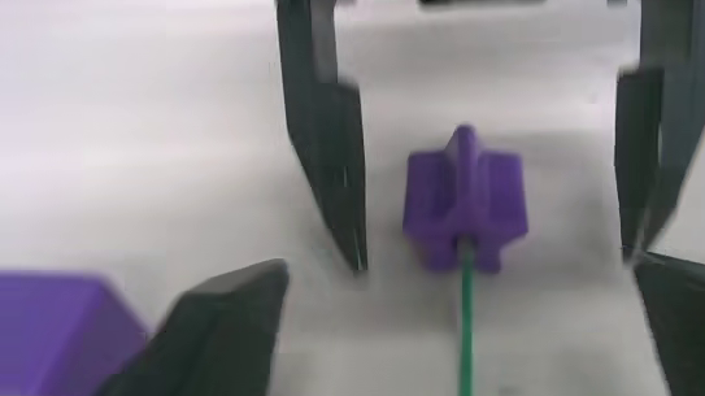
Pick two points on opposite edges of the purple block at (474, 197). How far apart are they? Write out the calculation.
True size ≈ 3.1 cm
Opposite edges: (407, 196), (524, 199)
Size in the image = √((524 - 407)² + (199 - 196)²) = 117 px
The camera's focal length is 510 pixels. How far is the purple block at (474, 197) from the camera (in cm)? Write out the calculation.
Distance = focal length × true size / size in the image = 510 × 3.1 / 117 = 13.5 cm
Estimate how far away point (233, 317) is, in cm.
7.4
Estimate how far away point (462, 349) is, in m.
0.13
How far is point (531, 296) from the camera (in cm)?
14.1
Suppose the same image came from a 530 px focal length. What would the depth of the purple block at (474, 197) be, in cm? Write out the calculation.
Distance = focal length × true size / size in the image = 530 × 3.1 / 117 = 14.0 cm
